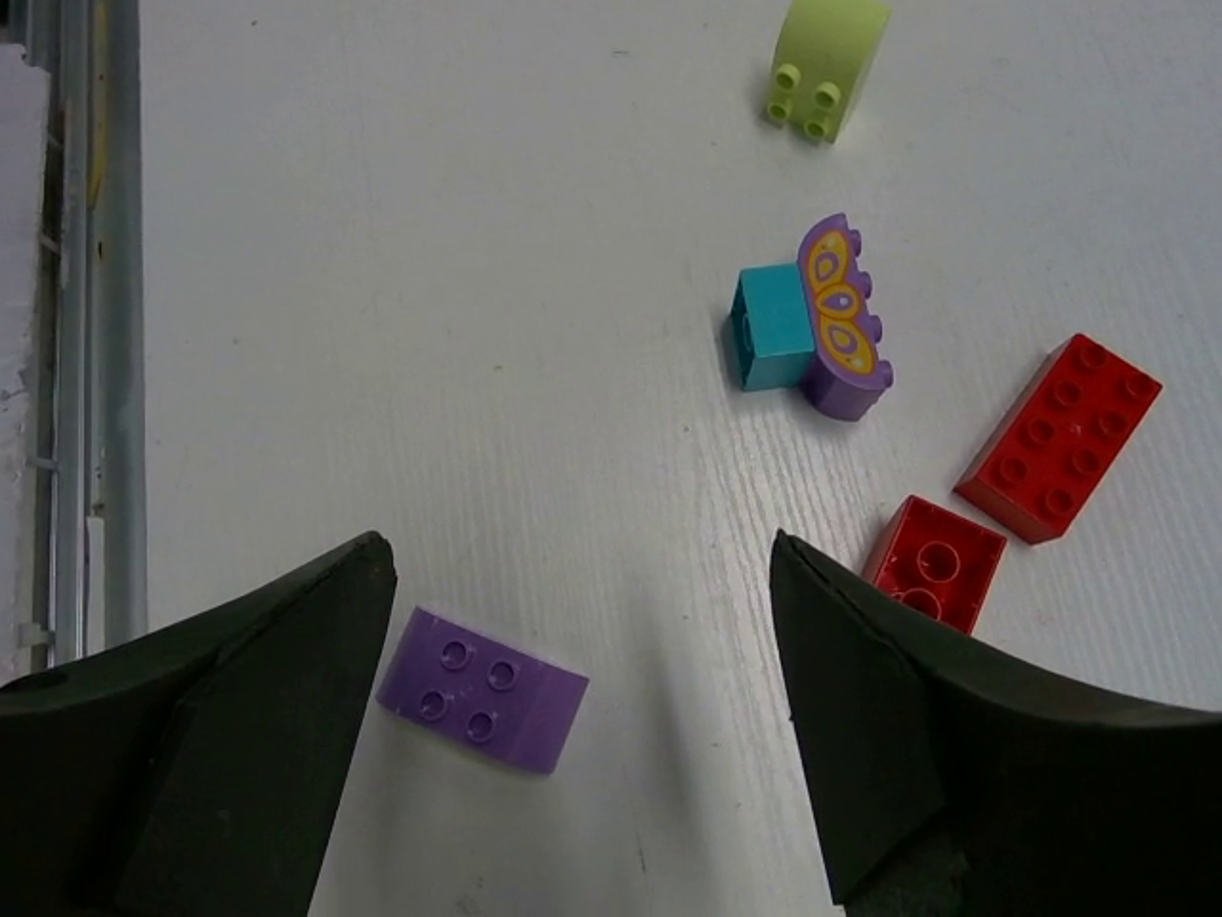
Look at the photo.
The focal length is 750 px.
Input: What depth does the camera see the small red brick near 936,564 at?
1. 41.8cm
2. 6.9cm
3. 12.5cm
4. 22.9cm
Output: 4.
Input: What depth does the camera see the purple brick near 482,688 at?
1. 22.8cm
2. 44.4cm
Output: 1.
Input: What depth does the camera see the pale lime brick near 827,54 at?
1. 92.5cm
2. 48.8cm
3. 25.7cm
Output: 3.
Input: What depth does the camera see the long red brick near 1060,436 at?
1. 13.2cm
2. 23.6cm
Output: 2.
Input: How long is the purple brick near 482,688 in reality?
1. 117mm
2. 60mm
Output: 2.
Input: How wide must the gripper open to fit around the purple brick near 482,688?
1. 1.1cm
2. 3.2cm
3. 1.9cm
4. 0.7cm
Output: 2.
